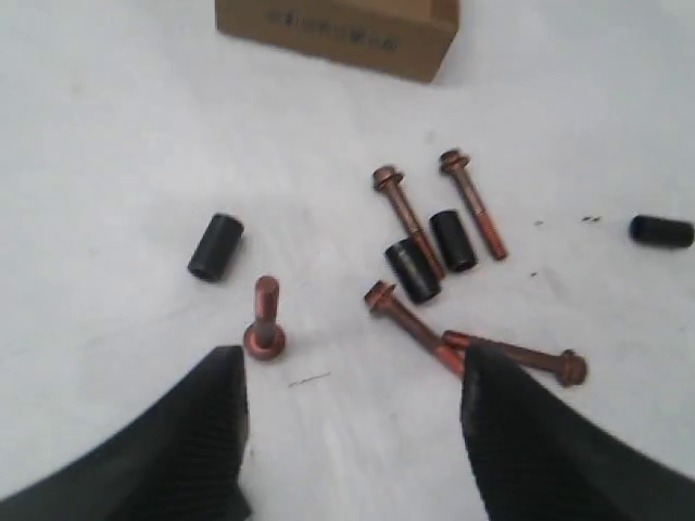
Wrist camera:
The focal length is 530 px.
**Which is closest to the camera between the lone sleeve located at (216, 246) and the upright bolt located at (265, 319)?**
upright bolt

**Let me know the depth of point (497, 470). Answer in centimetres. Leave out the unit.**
8.8

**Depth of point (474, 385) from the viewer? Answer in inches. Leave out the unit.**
3.9

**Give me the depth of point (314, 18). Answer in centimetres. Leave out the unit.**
33.9

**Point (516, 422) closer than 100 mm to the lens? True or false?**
True.

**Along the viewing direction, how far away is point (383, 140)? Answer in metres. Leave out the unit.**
0.342

